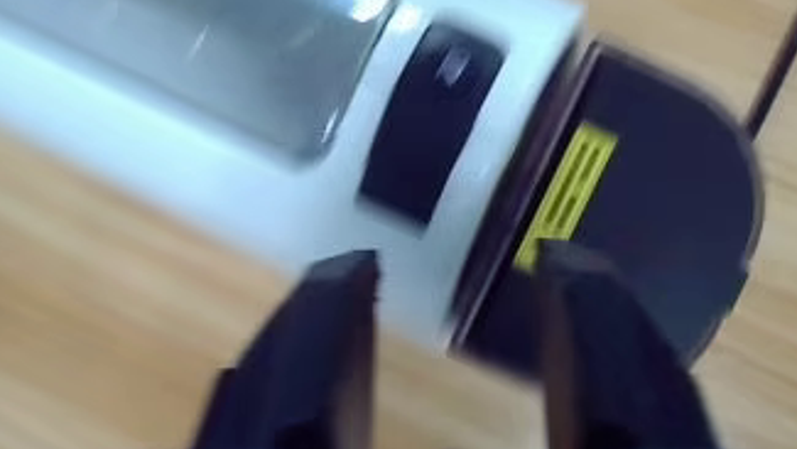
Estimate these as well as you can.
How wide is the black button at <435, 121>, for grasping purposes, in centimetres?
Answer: About 2.0 centimetres
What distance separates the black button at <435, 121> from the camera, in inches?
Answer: About 6.7 inches
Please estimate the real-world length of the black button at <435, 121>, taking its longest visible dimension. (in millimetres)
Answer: About 46 millimetres
